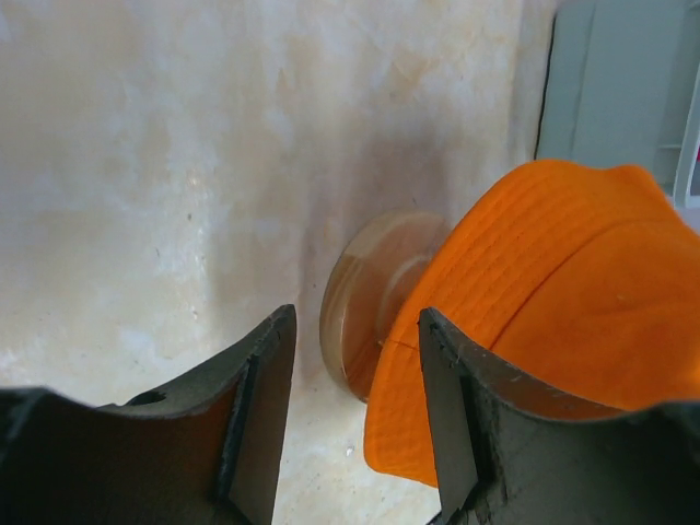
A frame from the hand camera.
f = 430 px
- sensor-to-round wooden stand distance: 29cm
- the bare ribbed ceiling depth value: not found
